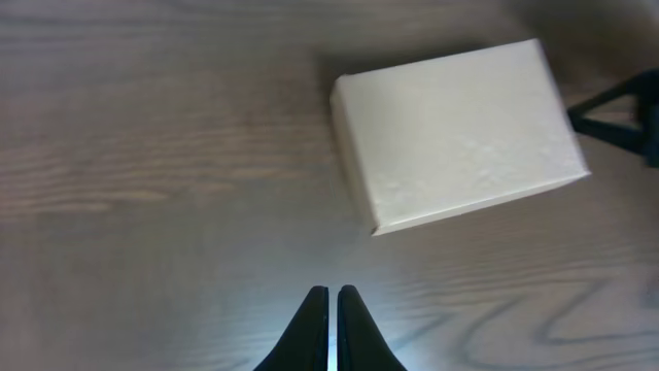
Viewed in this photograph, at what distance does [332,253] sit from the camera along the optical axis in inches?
14.51

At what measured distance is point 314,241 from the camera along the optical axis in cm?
36.9

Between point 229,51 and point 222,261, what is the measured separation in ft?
0.799

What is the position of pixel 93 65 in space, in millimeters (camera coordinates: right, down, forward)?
(-275, -139, 381)

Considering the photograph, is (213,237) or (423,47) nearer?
(213,237)

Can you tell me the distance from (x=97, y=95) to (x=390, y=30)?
35.4 cm

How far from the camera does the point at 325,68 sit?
401mm

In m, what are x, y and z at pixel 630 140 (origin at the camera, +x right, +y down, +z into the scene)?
(0.233, -0.035, 0.257)

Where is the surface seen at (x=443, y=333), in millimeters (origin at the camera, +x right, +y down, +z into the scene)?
(122, 161, 364)

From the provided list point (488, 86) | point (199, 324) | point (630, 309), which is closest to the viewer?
point (488, 86)

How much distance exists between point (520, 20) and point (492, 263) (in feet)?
1.029

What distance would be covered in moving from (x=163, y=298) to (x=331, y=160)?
23.3 cm

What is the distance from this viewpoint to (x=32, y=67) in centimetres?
37.6

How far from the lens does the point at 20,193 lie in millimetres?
355

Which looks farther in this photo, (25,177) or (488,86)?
(25,177)

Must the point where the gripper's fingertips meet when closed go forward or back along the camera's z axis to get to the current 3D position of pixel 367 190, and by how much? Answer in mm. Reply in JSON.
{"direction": "forward", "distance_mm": 180}

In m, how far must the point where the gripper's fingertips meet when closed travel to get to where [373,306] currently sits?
0.289

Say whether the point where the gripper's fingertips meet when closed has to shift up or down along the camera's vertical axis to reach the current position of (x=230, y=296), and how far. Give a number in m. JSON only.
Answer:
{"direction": "down", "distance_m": 0.083}

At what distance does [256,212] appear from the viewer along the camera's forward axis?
14.54 inches

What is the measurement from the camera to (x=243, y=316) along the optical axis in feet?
1.155

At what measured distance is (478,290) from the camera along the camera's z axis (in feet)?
1.227

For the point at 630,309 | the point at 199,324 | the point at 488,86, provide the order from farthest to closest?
1. the point at 630,309
2. the point at 199,324
3. the point at 488,86

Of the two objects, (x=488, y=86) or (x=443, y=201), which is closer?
(x=443, y=201)

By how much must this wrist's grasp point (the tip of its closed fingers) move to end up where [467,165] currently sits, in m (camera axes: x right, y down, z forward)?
(0.117, -0.051, 0.189)

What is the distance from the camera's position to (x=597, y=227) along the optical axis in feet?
1.295

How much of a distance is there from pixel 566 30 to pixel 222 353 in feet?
1.876

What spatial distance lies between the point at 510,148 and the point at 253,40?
0.307m
